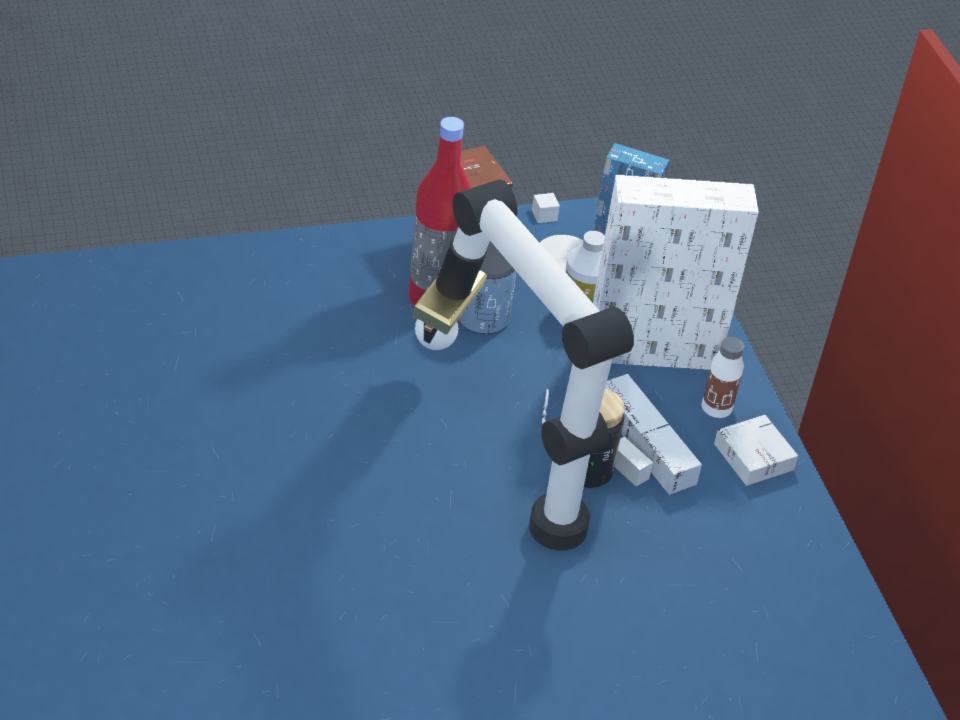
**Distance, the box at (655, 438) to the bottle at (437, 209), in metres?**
around 0.42 meters

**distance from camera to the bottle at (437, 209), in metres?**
around 2.46 meters

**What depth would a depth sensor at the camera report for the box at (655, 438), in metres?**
around 2.40 meters

